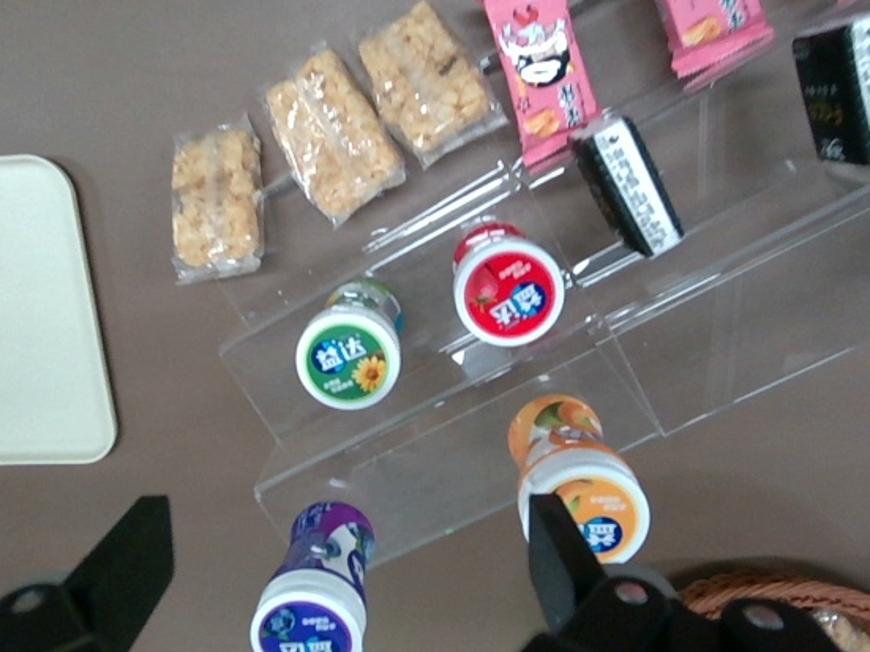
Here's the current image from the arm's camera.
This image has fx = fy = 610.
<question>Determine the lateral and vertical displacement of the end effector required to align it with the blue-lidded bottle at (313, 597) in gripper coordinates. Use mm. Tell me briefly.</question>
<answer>Go 29 mm to the left and 106 mm down.</answer>
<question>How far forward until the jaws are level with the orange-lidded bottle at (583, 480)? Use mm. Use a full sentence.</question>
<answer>Along the gripper's pointing direction, the orange-lidded bottle at (583, 480) lies ahead of the fingertips by 103 mm.</answer>
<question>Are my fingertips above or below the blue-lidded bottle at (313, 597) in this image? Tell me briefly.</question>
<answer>The fingertips appear above the blue-lidded bottle at (313, 597) in the image.</answer>
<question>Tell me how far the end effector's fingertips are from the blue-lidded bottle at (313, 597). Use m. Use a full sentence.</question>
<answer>The separation between the fingertips and the blue-lidded bottle at (313, 597) measures 0.159 m.</answer>
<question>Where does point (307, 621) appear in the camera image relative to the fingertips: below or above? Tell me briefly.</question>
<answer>Point (307, 621) appears below the fingertips in the camera image.</answer>
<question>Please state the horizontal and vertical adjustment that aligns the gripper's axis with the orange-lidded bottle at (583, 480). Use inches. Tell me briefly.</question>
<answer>You'd move 3.6 in to the right and 1.7 in down.</answer>
